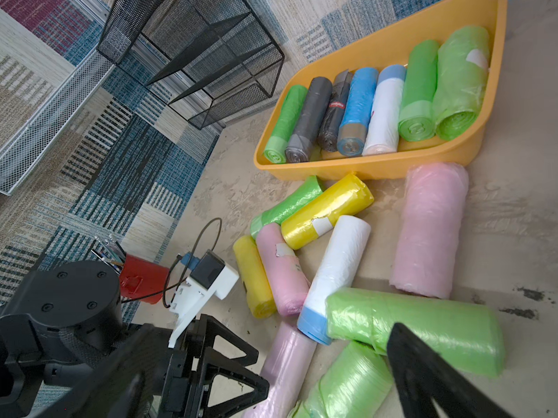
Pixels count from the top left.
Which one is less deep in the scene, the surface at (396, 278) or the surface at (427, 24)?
The surface at (396, 278)
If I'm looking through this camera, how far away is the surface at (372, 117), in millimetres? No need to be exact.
About 356 mm
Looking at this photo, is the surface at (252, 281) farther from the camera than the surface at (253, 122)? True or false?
False
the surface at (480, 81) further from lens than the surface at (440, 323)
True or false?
True
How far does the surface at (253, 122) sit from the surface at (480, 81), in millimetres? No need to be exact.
About 557 mm
